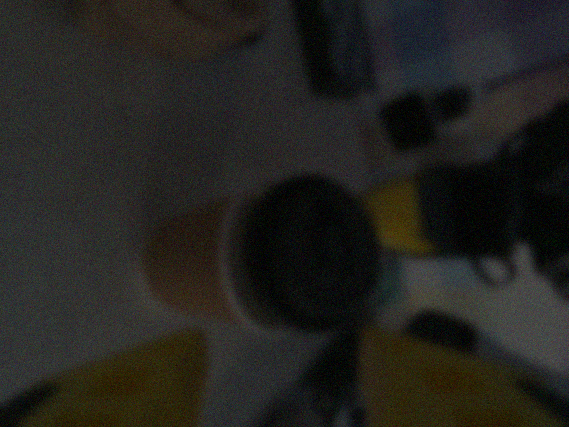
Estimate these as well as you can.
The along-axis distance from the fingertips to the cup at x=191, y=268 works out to 0.087 m.
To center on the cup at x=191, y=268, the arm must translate left.
